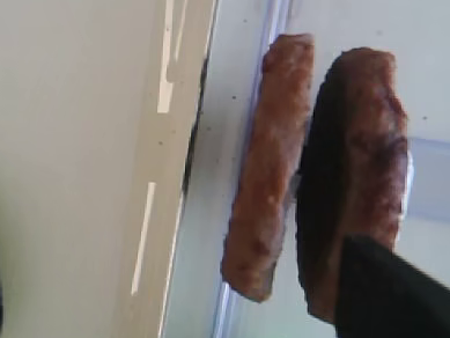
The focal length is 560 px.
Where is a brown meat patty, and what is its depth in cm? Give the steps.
Position in the image: (252, 245)
Edge pixels: (242, 294), (297, 35)
Apparent span = sqrt((297 - 242)**2 + (294 - 35)**2) = 265 px
Real span ~ 7.9 cm
Distance = focal length * real span / apparent span = 560 * 7.9 / 265 = 16.7 cm
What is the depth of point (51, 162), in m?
0.253
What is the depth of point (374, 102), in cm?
15.5
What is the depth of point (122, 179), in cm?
25.2
